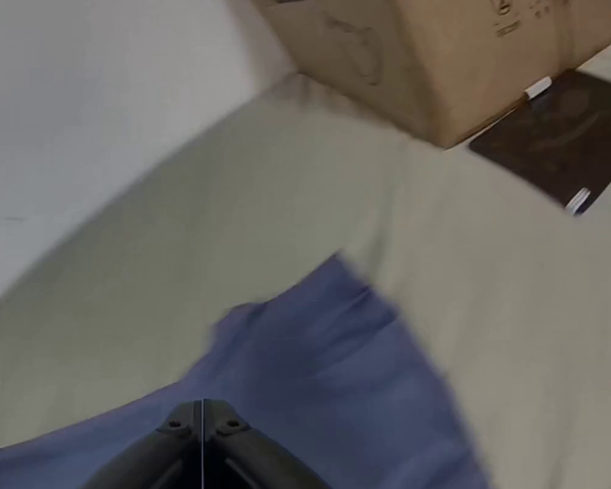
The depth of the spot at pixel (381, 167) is 43.3 centimeters.
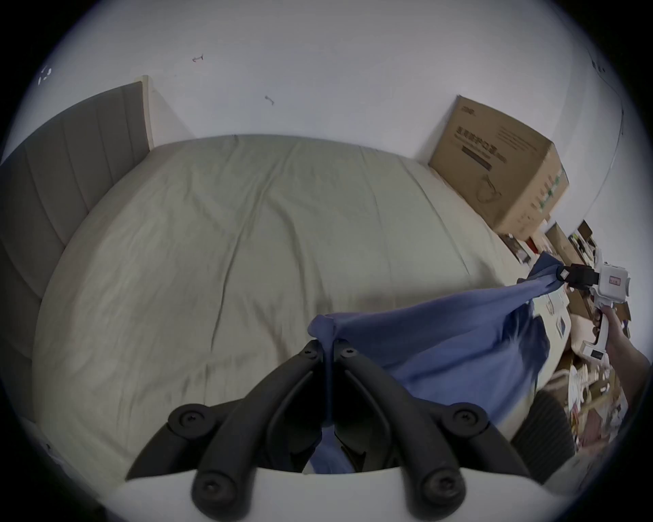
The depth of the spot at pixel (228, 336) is 20.6 centimeters.
